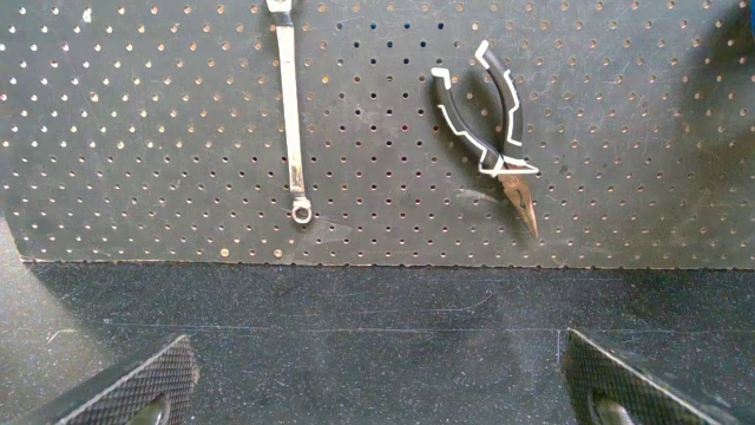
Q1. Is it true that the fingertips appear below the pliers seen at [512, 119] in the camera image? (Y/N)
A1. Y

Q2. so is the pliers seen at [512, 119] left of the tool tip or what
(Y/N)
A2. N

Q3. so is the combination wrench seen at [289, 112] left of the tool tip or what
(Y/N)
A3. Y

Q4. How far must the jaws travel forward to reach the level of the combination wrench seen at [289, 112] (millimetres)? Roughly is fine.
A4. Approximately 242 millimeters

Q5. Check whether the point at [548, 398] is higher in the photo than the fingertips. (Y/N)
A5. N

